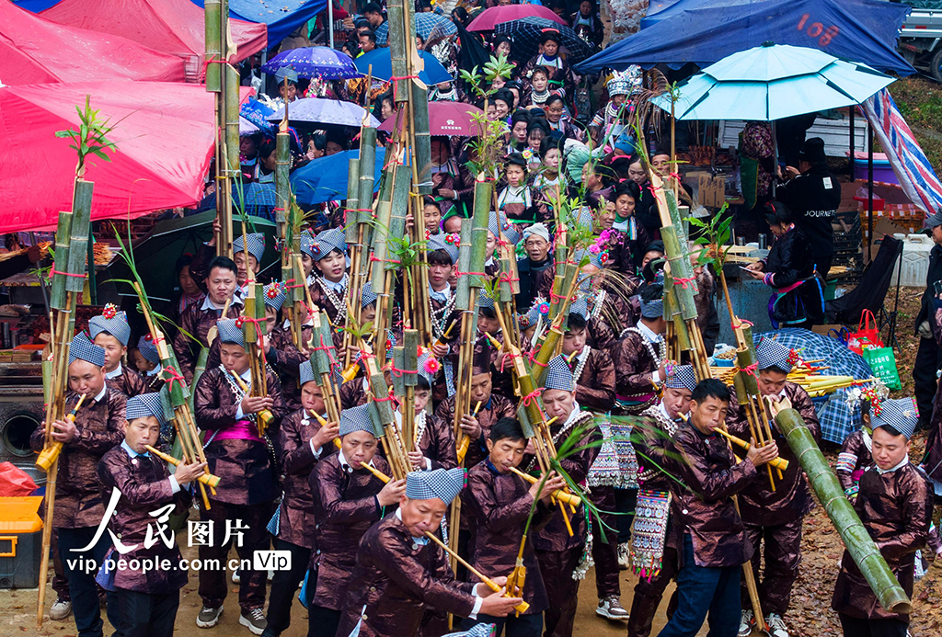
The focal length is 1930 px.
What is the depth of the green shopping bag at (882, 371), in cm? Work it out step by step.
Opposite edges: (881, 347), (891, 389)
Real size ≈ 32.0 cm
Size in the image = √((891 − 881)² + (389 − 347)²) = 43 px
Distance = focal length × real size ÷ size in the image = 1930 × 32.0 ÷ 43 = 1436.3 cm
